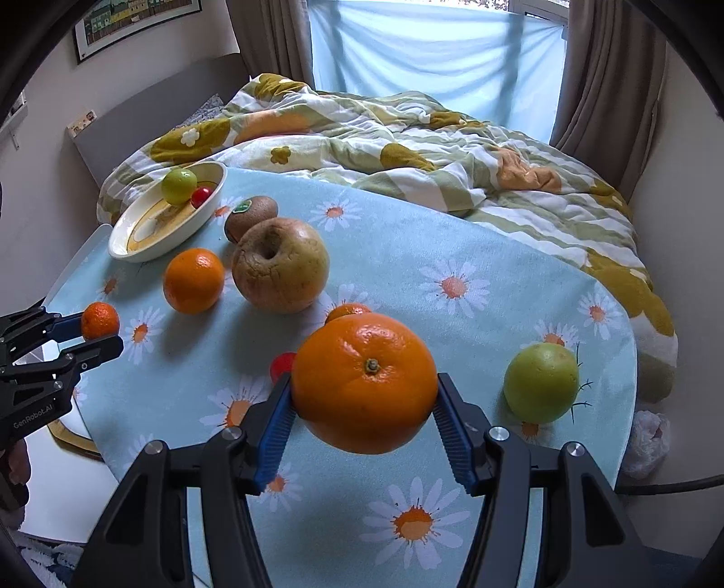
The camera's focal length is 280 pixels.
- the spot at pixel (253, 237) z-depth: 18.2 centimetres.
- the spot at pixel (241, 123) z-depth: 73.6 centimetres.
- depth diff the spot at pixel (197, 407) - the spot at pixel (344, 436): 8.6 centimetres.
